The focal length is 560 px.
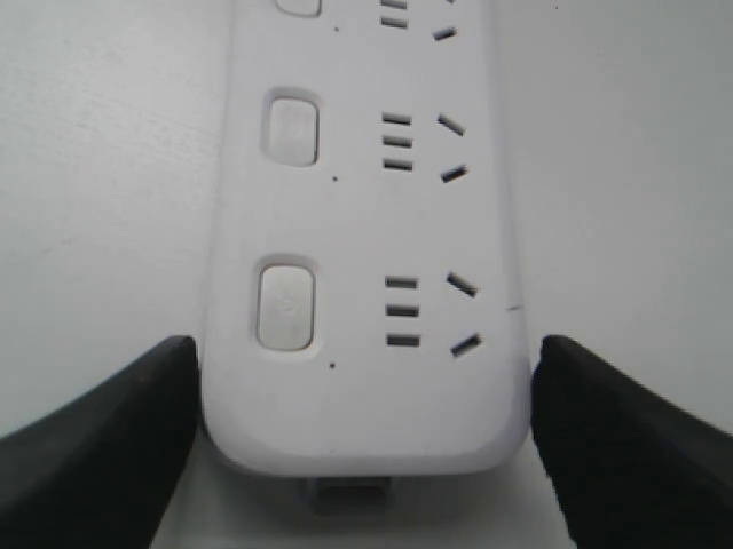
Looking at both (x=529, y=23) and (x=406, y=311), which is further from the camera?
(x=529, y=23)

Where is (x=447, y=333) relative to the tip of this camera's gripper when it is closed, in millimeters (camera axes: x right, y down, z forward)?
(16, -14, 2)

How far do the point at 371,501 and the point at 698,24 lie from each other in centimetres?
22.4

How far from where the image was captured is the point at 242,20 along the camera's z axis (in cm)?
14.0

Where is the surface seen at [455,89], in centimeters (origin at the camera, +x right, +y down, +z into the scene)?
(2.4, -4.1, 14.7)

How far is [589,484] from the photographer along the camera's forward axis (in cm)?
7.9

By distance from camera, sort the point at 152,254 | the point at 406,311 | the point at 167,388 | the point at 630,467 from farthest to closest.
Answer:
1. the point at 152,254
2. the point at 406,311
3. the point at 167,388
4. the point at 630,467

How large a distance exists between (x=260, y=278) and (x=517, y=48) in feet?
0.447

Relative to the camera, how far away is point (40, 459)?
0.231 feet

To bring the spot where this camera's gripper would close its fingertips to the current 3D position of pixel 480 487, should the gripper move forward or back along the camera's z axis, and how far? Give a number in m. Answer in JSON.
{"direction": "forward", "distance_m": 0.022}

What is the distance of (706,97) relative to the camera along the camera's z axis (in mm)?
216

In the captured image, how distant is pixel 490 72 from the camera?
152 millimetres

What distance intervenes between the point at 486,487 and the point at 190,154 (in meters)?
0.116

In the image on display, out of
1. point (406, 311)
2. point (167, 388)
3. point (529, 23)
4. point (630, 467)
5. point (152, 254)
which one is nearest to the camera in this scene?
point (630, 467)

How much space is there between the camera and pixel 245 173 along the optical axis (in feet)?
0.409

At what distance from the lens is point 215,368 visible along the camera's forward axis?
0.352ft

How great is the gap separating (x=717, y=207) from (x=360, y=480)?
0.157m

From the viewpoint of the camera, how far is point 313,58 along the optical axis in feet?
0.457

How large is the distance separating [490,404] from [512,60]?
0.129 m

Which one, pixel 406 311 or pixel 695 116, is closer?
pixel 406 311

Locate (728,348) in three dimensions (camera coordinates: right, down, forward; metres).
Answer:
(0.114, 0.031, 0.178)

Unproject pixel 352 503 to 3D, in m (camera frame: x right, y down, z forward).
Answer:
(-0.003, 0.057, 0.127)

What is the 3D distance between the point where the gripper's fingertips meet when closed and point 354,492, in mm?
24

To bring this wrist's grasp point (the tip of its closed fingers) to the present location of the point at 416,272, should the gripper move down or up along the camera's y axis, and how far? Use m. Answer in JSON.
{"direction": "up", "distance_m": 0.027}

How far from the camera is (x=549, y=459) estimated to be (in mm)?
95

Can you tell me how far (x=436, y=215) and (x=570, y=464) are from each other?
0.063m

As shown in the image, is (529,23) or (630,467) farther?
(529,23)
